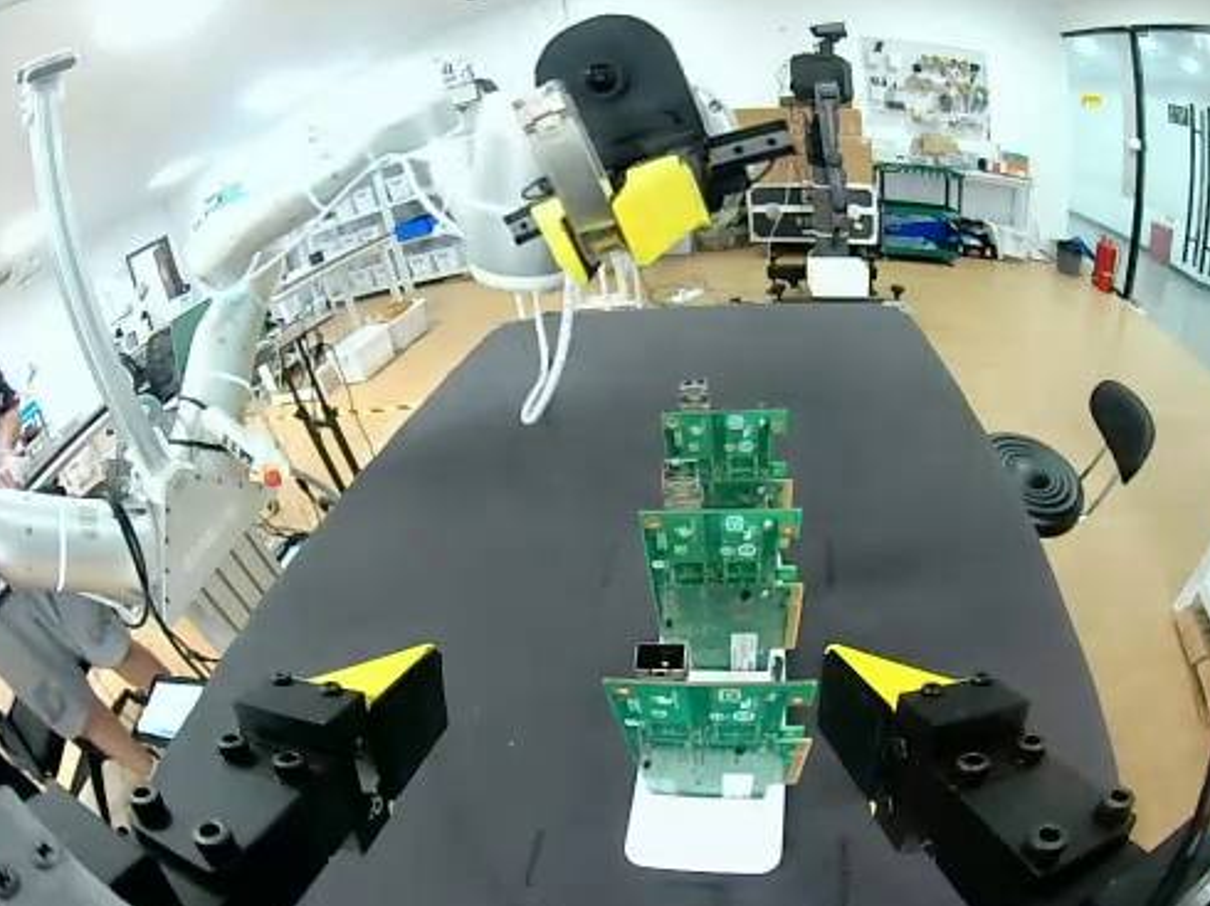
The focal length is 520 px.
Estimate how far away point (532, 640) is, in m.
0.340
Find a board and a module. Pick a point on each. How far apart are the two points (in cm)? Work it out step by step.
Board: at (702, 736), depth ≈ 17.0 cm
Module: at (729, 598), depth ≈ 23.7 cm
Gap across the image ≈ 4.0 cm
Depth gap = 23.7 - 17.0 = 6.7 cm
Distance = √(gap across the image² + depth gap²) = √(4.0² + 6.7²) = 7.8 cm
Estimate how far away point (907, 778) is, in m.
0.064
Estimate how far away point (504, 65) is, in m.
3.030
